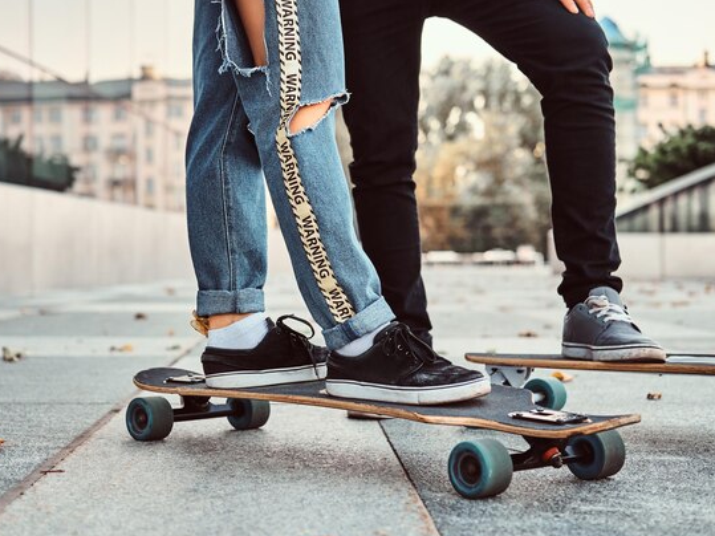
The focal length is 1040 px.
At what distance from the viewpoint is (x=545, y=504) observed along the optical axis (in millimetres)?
1820

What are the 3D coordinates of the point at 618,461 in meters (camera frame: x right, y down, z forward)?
(0.50, 0.37, 2.01)

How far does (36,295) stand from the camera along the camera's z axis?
10918 millimetres

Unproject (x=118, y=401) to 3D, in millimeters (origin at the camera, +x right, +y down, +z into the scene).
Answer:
(-731, 408, 3163)

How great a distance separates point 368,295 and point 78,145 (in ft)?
39.3

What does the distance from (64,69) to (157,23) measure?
555 centimetres

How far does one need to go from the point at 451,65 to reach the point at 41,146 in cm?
3601

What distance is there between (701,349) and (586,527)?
10.8ft

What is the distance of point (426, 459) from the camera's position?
87.8 inches

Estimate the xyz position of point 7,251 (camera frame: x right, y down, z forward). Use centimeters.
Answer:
(-353, -17, 1041)

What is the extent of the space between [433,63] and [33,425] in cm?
4552

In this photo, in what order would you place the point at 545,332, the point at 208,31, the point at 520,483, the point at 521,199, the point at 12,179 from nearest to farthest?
the point at 520,483 → the point at 208,31 → the point at 545,332 → the point at 12,179 → the point at 521,199

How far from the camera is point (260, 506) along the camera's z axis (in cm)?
180

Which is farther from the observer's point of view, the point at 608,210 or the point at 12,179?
the point at 12,179

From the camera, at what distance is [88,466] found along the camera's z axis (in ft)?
7.05

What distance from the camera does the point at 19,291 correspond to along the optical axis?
10.7m

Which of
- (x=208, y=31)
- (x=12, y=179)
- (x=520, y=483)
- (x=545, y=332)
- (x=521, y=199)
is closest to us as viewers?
(x=520, y=483)

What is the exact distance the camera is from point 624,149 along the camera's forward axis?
1333 inches

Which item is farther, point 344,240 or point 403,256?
point 403,256

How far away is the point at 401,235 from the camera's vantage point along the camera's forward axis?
2.78 m

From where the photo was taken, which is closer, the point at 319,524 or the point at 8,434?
the point at 319,524

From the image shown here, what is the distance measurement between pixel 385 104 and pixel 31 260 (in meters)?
9.17

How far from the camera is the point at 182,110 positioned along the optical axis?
1916cm
